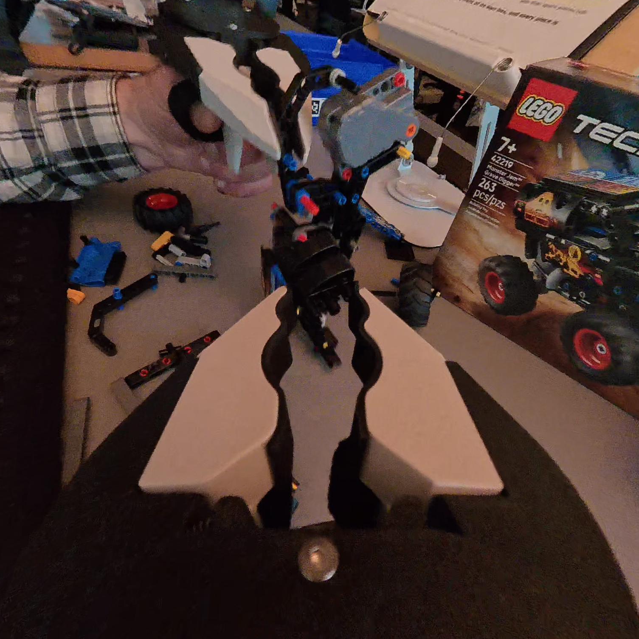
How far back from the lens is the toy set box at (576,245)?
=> Measured from the camera, the toy set box at (576,245) is 245 mm away.
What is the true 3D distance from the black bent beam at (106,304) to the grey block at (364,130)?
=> The black bent beam at (106,304) and the grey block at (364,130) sit about 222 mm from each other.
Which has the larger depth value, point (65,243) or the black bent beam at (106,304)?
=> Given point (65,243) and the black bent beam at (106,304), the farther one from the lens is point (65,243).
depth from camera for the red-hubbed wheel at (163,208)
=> Judging by eye, the red-hubbed wheel at (163,208) is 341 mm from the camera.
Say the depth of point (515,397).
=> The image puts point (515,397) at a depth of 274 mm.
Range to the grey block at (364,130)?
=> Looking through the camera, the grey block at (364,130) is about 167 mm away.
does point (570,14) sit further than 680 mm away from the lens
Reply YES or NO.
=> NO.
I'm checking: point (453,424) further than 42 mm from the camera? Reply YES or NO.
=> YES.
